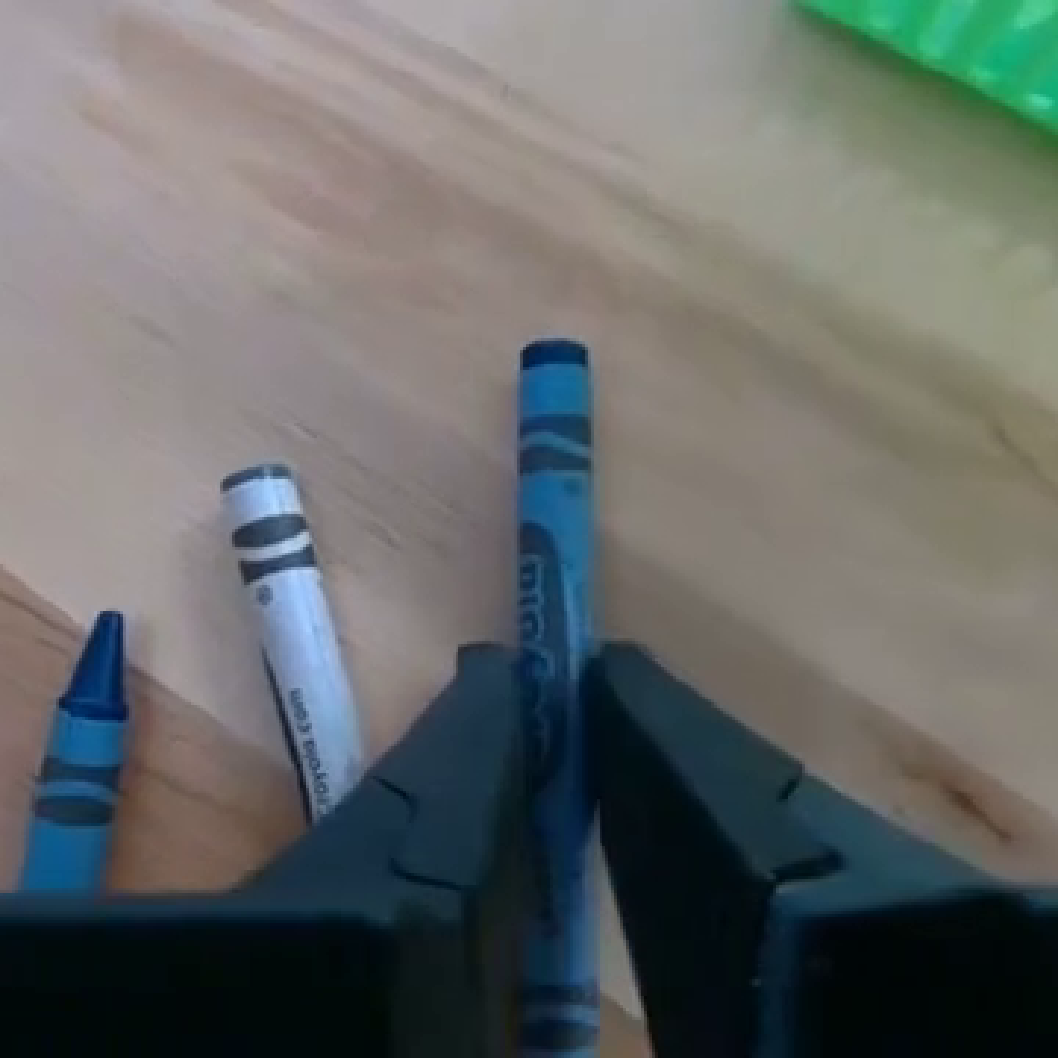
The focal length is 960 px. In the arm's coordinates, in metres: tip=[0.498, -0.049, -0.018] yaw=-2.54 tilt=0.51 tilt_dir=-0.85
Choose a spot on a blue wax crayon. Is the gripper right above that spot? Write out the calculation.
Blue wax crayon: at (551, 559)
Going straight down, the gripper lands at: (569, 690)
Gap right in the image ~ -0.003 m
Gap up in the image ~ 0.014 m
Image right, in the arm's axes = (cos(yaw), sin(yaw)) = (cos(-2.54), sin(-2.54)) = (-0.824, -0.566)
Image up, in the arm's axes = (-sin(yaw), cos(yaw)) = (0.566, -0.824)
Move = gap right * image right + gap up * image up = -0.003 * (-0.824, -0.566) + 0.014 * (0.566, -0.824) = (0.010, -0.010) m
New position = tip + move = (0.498, -0.049) + (0.010, -0.010) = (0.508, -0.059) m
Length of the move = sqrt(0.010**2 + (-0.010)**2) = 0.014 m
Lined up (within 0.02 m)? 0.014 < 0.02, so yes
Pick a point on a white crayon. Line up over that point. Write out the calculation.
White crayon: at (289, 639)
Going straight down, the gripper lands at: (569, 690)
Gap right in the image ~ -0.029 m
Gap up in the image ~ 0.005 m
Image right, in the arm's axes = (cos(yaw), sin(yaw)) = (cos(-2.54), sin(-2.54)) = (-0.824, -0.566)
Image up, in the arm's axes = (-sin(yaw), cos(yaw)) = (0.566, -0.824)
Move = gap right * image right + gap up * image up = -0.029 * (-0.824, -0.566) + 0.005 * (0.566, -0.824) = (0.027, 0.012) m
New position = tip + move = (0.498, -0.049) + (0.027, 0.012) = (0.525, -0.037) m
Length of the move = sqrt(0.027**2 + 0.012**2) = 0.030 m
Lined up already (within 0.02 m)? 0.030 >= 0.02, so no
